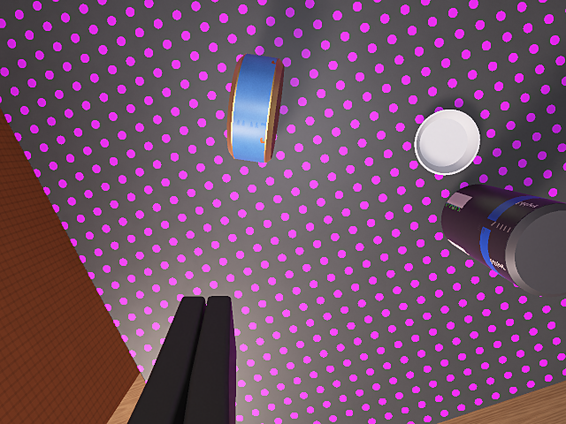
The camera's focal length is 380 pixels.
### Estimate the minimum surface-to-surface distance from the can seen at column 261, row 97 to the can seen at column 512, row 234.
7 inches

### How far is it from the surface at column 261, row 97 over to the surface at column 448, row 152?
8 inches

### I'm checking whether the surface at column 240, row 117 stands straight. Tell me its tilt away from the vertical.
77°

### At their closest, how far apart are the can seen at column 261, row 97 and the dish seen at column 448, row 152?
5 inches

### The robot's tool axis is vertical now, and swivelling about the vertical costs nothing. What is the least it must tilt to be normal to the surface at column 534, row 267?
0°

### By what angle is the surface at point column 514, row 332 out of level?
0°

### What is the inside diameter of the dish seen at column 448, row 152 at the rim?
2 inches

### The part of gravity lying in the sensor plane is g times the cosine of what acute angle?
79°

